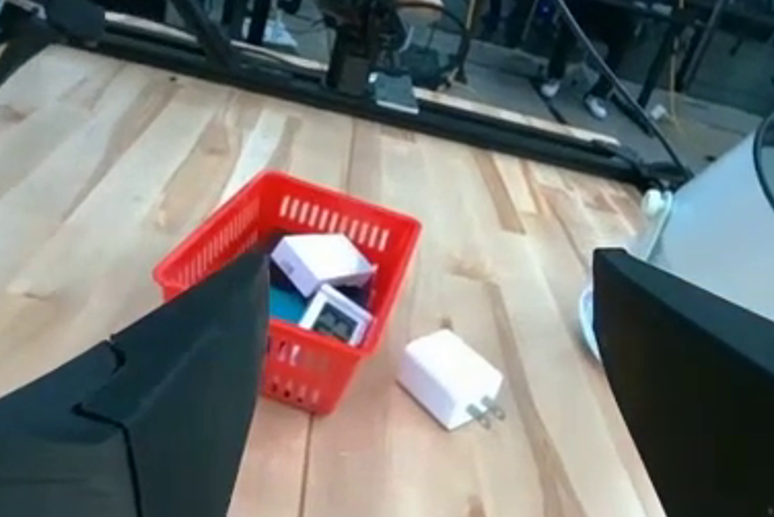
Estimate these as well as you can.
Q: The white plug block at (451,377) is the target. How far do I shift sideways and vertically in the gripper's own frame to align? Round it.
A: right 1 in; down 7 in
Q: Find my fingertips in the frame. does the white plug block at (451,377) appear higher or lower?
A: lower
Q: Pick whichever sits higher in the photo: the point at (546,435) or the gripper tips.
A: the gripper tips
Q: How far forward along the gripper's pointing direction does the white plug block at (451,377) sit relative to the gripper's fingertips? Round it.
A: 8 in
